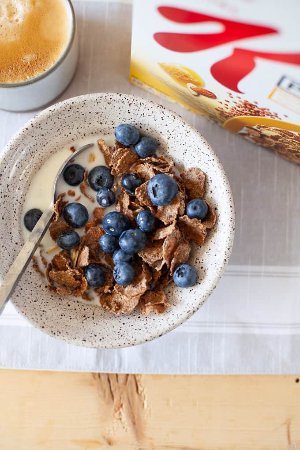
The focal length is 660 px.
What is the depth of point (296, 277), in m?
0.472
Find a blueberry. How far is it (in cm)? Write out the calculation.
Position in the image: (162, 189)
Endpoints: (160, 205), (163, 173)
Apparent size = √((163 − 160)² + (205 − 173)²) = 32 px
Physical size ≈ 2.0 cm
Distance = focal length × physical size ÷ apparent size = 660 × 2.0 ÷ 32 = 41.2 cm
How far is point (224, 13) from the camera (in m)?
0.333
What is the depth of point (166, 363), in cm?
46.8
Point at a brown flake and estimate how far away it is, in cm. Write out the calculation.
Position in the image: (133, 289)
Endpoints: (120, 313), (147, 266)
Apparent size = √((147 − 120)² + (313 − 266)²) = 54 px
Physical size ≈ 3.4 cm
Distance = focal length × physical size ÷ apparent size = 660 × 3.4 ÷ 54 = 41.6 cm
